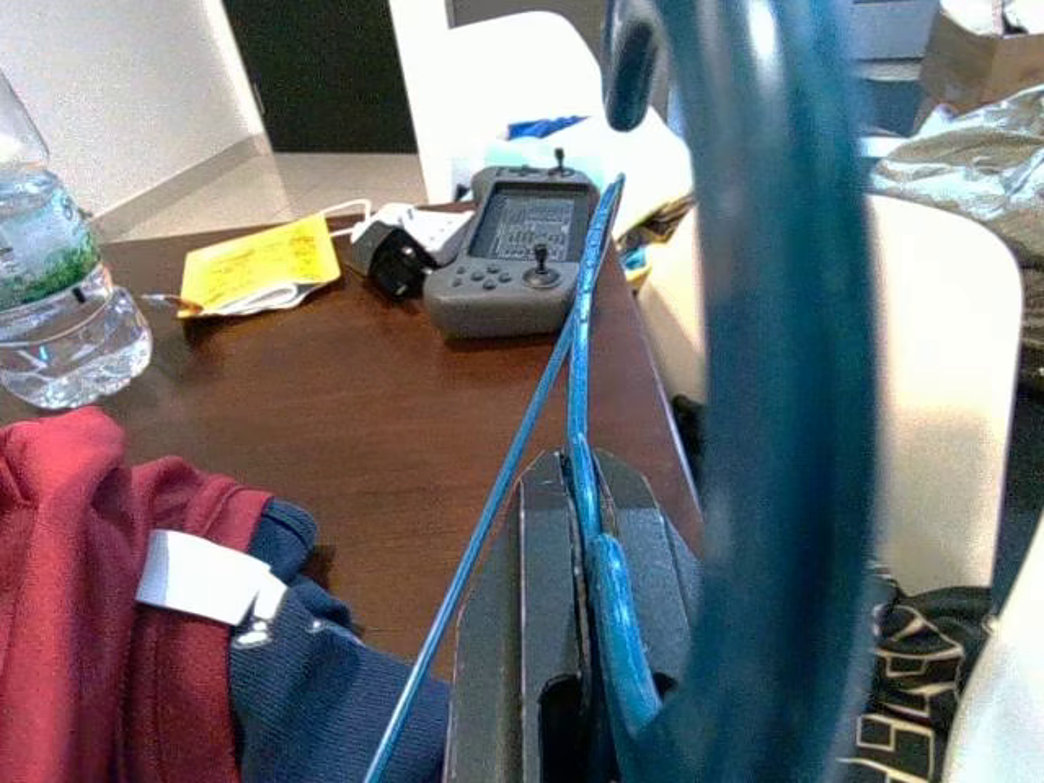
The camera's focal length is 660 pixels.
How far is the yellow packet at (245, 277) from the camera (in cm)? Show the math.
Actual size: about 12.1 cm
Opposite edges: (181, 296), (333, 252)
Size in the image = sqrt((333 - 181)^2 + (296 - 252)^2) = 158 px
Depth = focal length * actual size / size in the image = 660 * 12.1 / 158 = 50.5 cm
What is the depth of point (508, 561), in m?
0.08
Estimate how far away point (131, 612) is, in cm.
19.3
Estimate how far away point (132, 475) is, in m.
0.23
